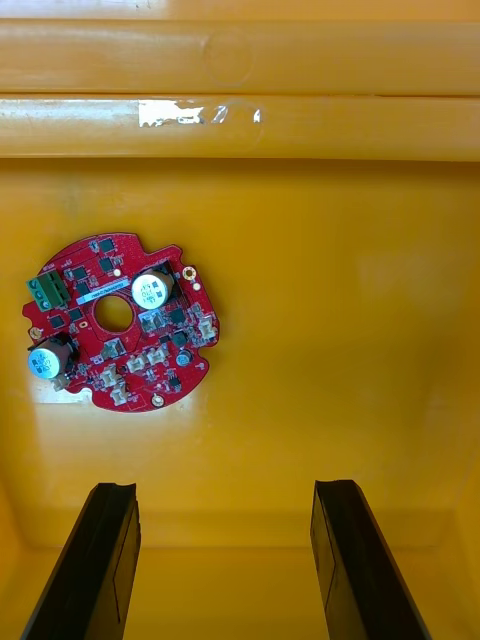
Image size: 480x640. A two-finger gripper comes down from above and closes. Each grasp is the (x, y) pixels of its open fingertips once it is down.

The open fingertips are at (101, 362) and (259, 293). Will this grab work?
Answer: No

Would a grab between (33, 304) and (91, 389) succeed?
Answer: No

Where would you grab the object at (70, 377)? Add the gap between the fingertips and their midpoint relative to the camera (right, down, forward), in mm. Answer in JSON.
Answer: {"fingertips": [[36, 260], [107, 411]], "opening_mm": 90, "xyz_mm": [-78, 17, 197]}

